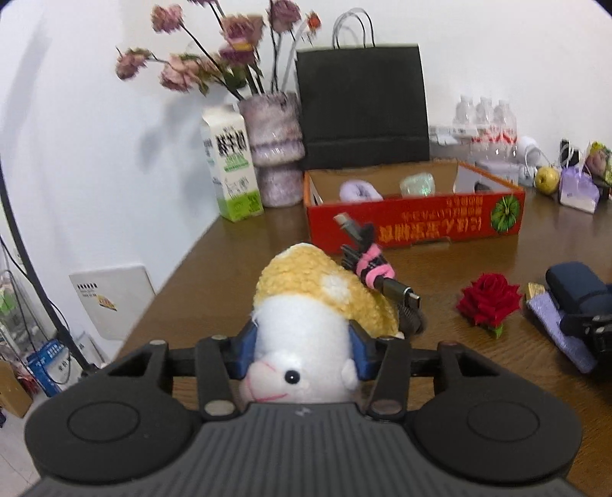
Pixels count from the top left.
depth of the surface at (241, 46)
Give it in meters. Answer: 0.373 m
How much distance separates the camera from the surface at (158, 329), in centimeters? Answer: 27.6 cm
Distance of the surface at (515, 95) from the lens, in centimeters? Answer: 52.9 cm
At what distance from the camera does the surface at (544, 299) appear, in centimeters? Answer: 19.8 cm
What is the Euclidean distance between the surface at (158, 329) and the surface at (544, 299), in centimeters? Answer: 40.0 cm
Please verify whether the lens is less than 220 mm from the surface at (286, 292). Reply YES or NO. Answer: YES
